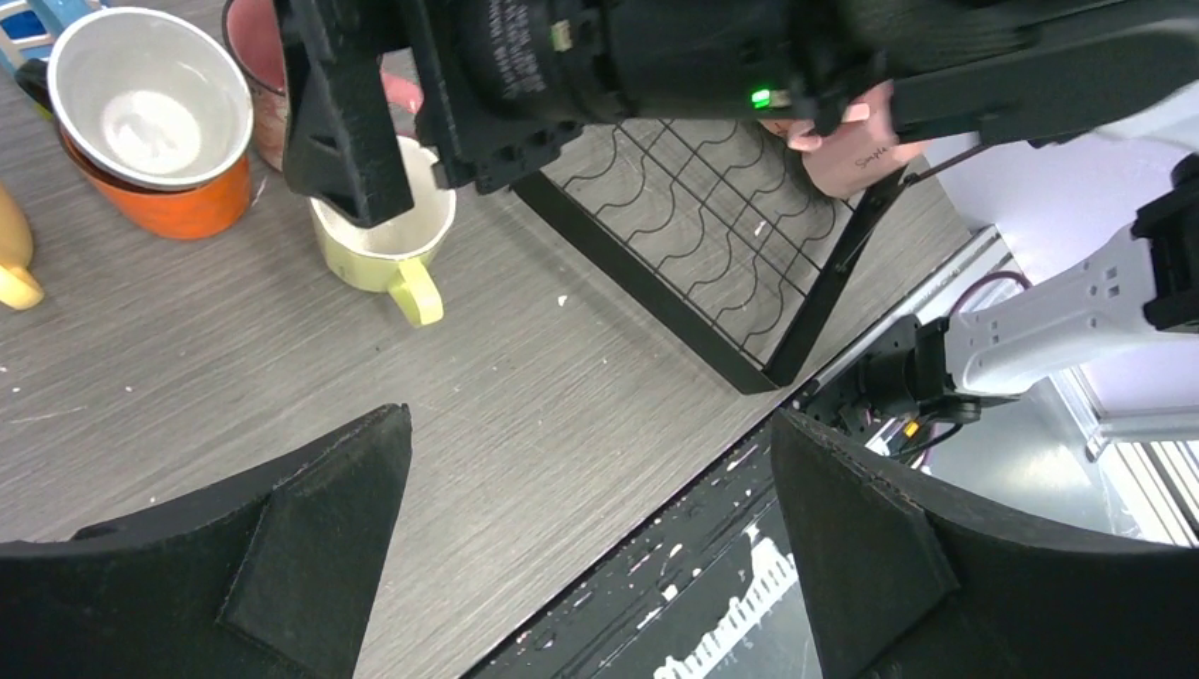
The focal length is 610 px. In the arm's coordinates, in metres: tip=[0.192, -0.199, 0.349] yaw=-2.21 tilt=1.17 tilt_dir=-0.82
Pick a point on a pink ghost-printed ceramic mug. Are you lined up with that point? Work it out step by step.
Pink ghost-printed ceramic mug: at (256, 53)
Where the gripper would land, going straight down: (420, 475)
Gap right in the picture ≈ -0.124 m
Gap up in the picture ≈ 0.233 m
Picture right, in the arm's axes = (cos(yaw), sin(yaw)) = (cos(-2.21), sin(-2.21)) = (-0.597, -0.803)
Picture up, in the arm's axes = (-sin(yaw), cos(yaw)) = (0.803, -0.597)
Move = gap right · picture right + gap up · picture up = -0.124 · (-0.597, -0.803) + 0.233 · (0.803, -0.597) = (0.261, -0.040) m
New position = tip + move = (0.192, -0.199) + (0.261, -0.040) = (0.453, -0.239) m
Distance to move = √(0.261² + (-0.040)²) = 0.264 m
Lined up (within 0.02 m)? 0.264 ≥ 0.02, so no
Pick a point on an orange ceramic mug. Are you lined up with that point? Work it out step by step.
Orange ceramic mug: at (192, 212)
Where the gripper would land, going straight down: (420, 475)
Gap right in the picture ≈ -0.156 m
Gap up in the picture ≈ 0.154 m
Picture right, in the arm's axes = (cos(yaw), sin(yaw)) = (cos(-2.21), sin(-2.21)) = (-0.597, -0.803)
Picture up, in the arm's axes = (-sin(yaw), cos(yaw)) = (0.803, -0.597)
Move = gap right · picture right + gap up · picture up = -0.156 · (-0.597, -0.803) + 0.154 · (0.803, -0.597) = (0.217, 0.033) m
New position = tip + move = (0.192, -0.199) + (0.217, 0.033) = (0.409, -0.166) m
Distance to move = √(0.217² + 0.033²) = 0.219 m
Lined up (within 0.02 m)? 0.219 ≥ 0.02, so no
